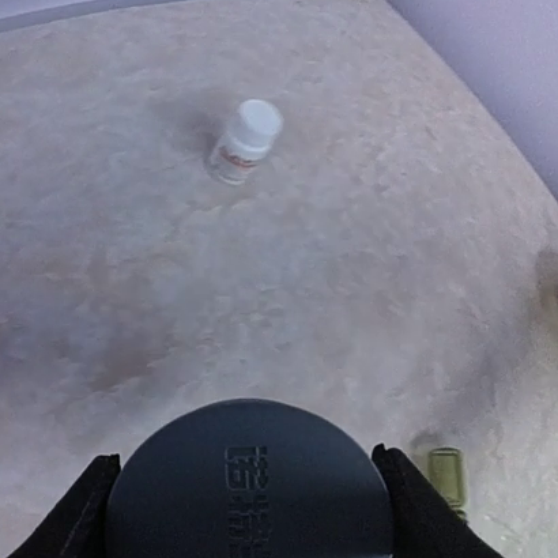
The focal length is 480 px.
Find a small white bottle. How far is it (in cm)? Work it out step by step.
Pixel: (253, 128)
Edges: (224, 130), (266, 153)
Size in pixels = √((266 − 224)² + (153 − 130)²) = 48 px
Physical size ≈ 3.1 cm
Depth = focal length × physical size / size in pixels = 480 × 3.1 / 48 = 31.0 cm
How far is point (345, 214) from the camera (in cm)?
37.1
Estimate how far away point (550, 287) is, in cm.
45.4
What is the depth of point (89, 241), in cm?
27.5
